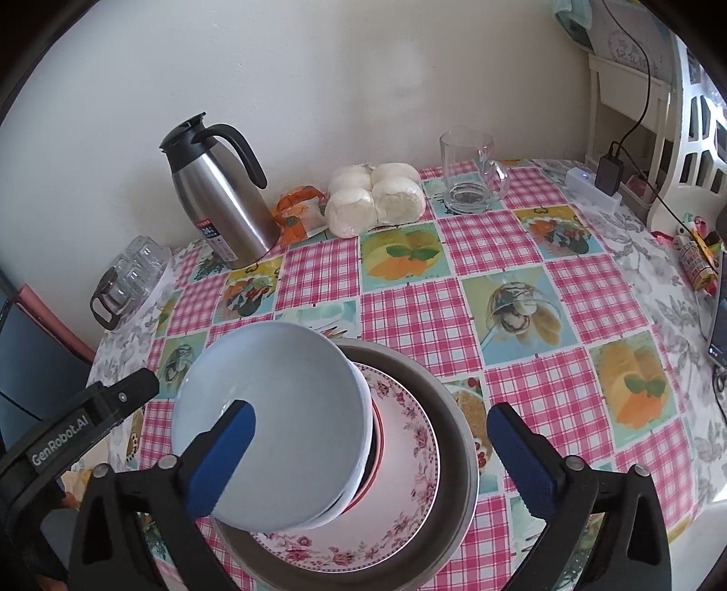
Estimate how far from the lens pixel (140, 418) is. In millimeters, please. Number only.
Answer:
329
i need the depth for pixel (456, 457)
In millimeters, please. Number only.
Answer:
177
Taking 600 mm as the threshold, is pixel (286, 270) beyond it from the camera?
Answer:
Nope.
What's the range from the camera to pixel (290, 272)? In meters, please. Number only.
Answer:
0.408
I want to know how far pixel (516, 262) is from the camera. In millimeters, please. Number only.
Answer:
315
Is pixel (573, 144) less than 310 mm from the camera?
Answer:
Nope.
